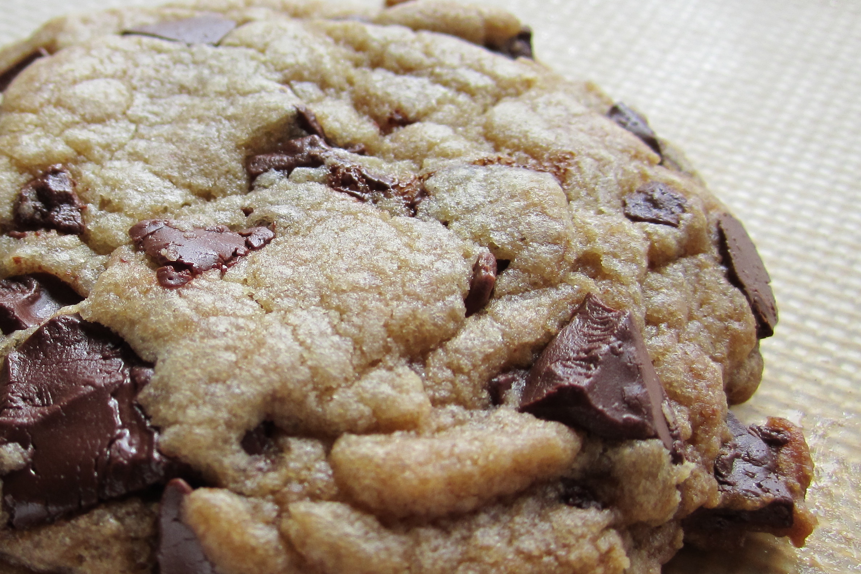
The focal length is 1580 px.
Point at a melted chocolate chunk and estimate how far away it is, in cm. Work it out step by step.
Pixel: (70, 424)
Endpoints: (46, 521), (91, 324)
Size in the image = √((91 - 46)² + (521 - 324)²) = 202 px
True size ≈ 1.8 cm
Distance from the camera = focal length · true size / size in the image = 1580 · 1.8 / 202 = 14.1 cm
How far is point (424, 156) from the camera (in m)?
0.17
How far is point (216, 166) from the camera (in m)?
0.17
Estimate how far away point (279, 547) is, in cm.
13.4
